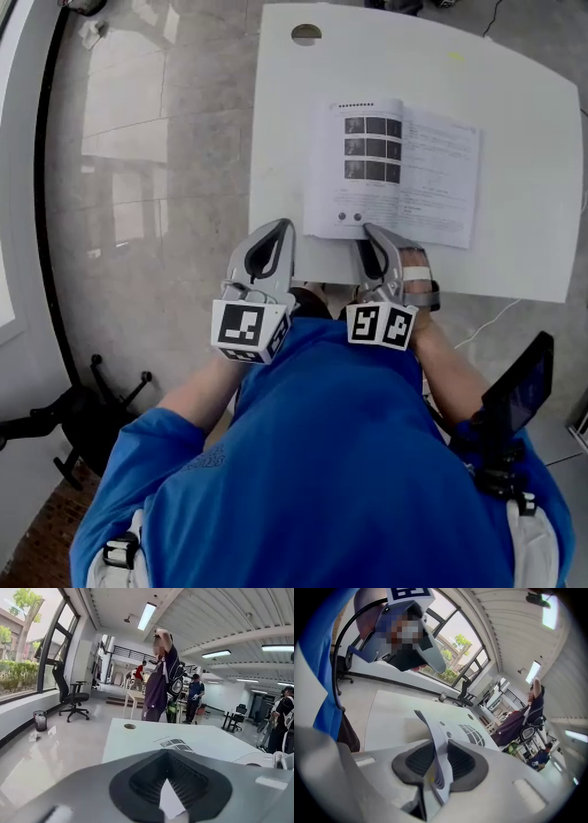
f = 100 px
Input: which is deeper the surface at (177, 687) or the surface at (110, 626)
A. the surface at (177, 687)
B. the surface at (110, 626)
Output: B. the surface at (110, 626)
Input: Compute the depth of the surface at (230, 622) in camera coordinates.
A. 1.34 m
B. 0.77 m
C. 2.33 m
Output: A. 1.34 m
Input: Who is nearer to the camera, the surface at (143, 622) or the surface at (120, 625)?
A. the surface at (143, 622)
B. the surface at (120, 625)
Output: A. the surface at (143, 622)
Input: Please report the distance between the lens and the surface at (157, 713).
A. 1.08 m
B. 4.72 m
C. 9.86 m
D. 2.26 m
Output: A. 1.08 m
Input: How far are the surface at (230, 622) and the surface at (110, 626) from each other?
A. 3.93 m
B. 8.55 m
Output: A. 3.93 m
